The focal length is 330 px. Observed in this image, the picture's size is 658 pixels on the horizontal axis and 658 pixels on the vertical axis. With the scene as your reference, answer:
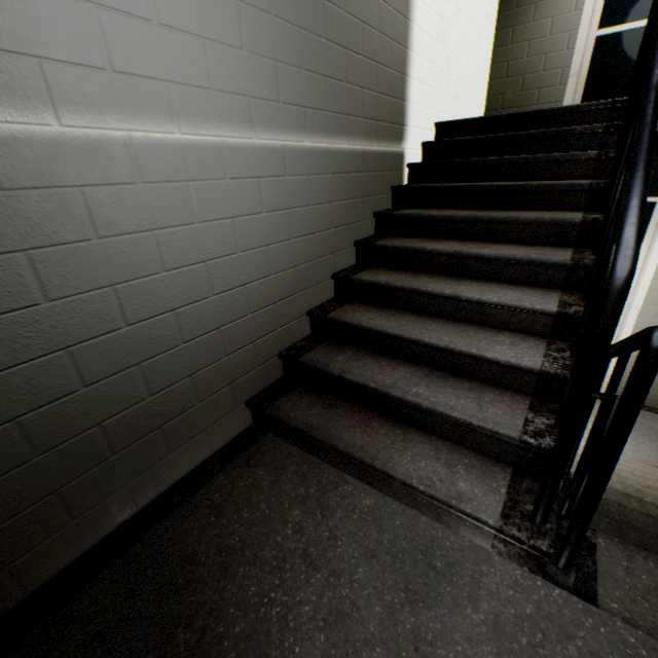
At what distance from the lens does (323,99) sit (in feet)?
6.19

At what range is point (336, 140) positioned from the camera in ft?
6.77

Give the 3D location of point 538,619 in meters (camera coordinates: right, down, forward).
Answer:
(0.68, 0.95, 1.07)

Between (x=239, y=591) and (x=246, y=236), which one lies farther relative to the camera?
(x=246, y=236)

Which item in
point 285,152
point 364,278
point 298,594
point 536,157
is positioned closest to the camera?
point 298,594

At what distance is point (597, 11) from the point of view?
3.62 meters

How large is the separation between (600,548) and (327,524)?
1.06 meters

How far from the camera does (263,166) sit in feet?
5.40

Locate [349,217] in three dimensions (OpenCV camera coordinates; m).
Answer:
(0.14, -0.80, 2.36)

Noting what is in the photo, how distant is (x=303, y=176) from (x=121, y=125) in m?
0.97

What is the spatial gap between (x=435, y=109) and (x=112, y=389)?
3.52 metres

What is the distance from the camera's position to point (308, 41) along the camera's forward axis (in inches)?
67.4

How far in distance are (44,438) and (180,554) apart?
672 mm

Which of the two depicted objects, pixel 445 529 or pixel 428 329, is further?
pixel 428 329

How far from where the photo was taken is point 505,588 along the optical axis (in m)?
1.15

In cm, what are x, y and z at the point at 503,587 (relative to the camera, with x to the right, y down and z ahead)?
(61, 91, 116)

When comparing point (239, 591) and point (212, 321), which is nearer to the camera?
point (239, 591)

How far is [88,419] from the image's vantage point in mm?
1240

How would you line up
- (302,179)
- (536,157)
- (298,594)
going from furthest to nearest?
(536,157), (302,179), (298,594)

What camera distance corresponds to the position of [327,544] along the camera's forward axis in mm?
1318

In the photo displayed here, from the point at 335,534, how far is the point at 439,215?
2058 millimetres

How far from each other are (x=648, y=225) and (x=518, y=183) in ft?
10.3

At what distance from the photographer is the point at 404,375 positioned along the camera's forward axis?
5.76 feet
